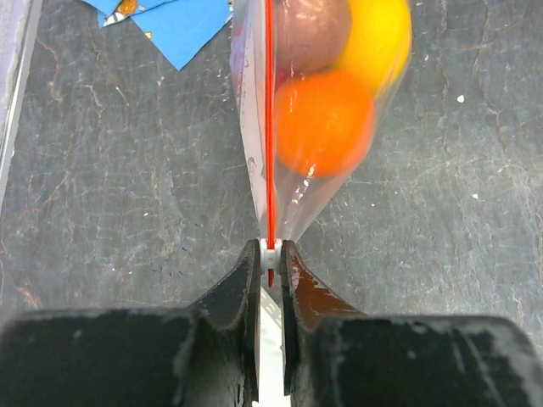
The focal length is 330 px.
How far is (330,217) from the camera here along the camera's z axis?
0.347m

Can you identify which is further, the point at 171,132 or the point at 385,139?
the point at 171,132

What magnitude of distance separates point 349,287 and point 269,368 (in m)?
0.122

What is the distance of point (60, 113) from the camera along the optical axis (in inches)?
17.18

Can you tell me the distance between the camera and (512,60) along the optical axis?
1.045 feet

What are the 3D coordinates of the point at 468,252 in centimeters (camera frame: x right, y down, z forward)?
(18.4, 4.7, 31.5)

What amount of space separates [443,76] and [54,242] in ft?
1.632

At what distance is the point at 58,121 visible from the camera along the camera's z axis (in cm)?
43.6

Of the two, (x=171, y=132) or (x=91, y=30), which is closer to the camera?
(x=171, y=132)

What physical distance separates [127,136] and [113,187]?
66 millimetres

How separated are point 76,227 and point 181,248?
0.149 metres

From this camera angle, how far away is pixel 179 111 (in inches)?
15.59

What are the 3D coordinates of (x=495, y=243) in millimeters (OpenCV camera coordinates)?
(208, 39, 310)

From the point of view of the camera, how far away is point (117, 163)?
411mm

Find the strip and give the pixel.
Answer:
(270,127)

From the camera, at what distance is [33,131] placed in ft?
1.458

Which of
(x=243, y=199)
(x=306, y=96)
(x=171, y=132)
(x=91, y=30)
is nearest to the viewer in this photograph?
(x=306, y=96)

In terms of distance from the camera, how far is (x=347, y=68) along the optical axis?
0.699 feet

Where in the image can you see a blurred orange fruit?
(324,123)
